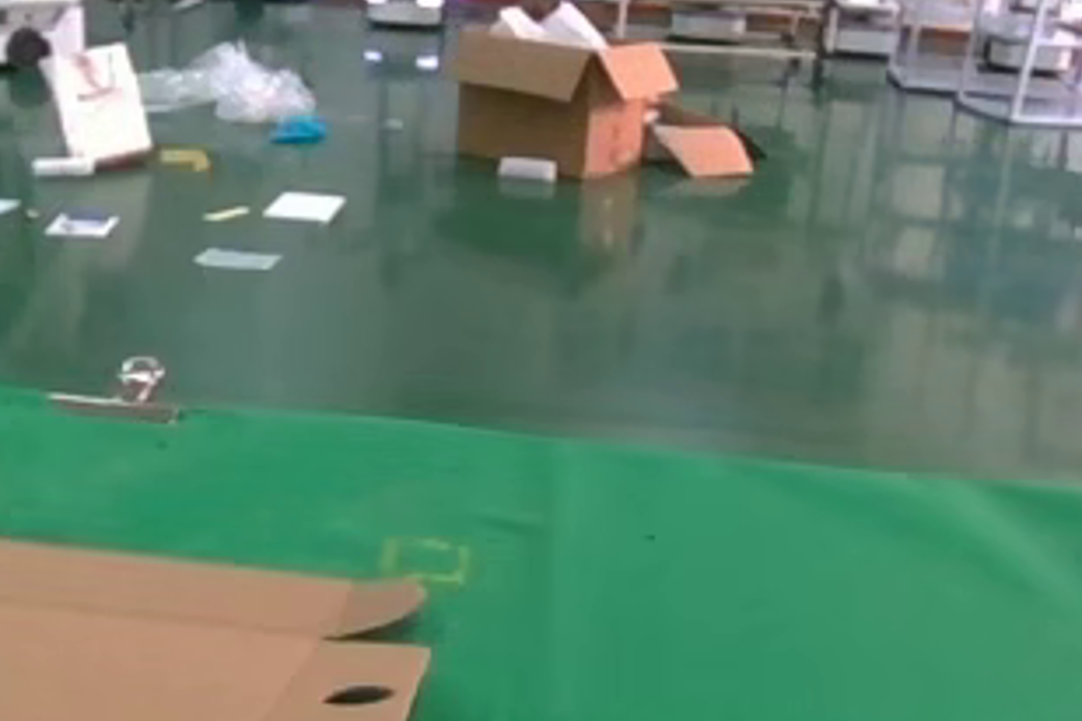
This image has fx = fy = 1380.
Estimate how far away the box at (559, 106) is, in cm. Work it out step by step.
Real size ≈ 55.0 cm
Endpoints: (460, 96), (641, 115)
Apparent size = √((641 − 460)² + (115 − 96)²) = 182 px
Distance = focal length × real size / apparent size = 1380 × 55.0 / 182 = 417.0 cm
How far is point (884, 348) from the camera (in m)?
3.06
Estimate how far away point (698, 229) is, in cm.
372.1
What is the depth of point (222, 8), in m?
5.66
